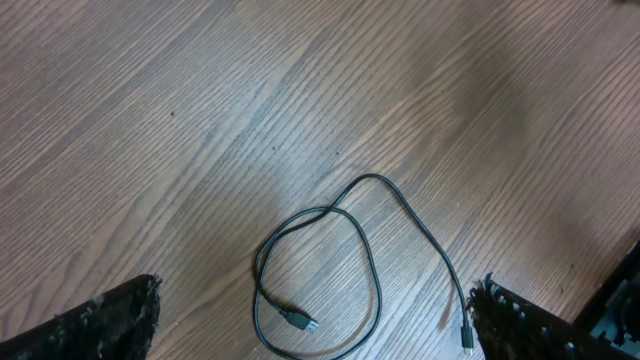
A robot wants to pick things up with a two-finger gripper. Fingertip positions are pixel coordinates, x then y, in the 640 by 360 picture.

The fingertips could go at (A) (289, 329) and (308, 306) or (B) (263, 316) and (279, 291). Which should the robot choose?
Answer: A

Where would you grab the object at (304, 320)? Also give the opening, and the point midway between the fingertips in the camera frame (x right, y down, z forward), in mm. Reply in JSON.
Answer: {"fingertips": [[288, 331], [306, 303]], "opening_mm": 36, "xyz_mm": [-26, 152, 359]}

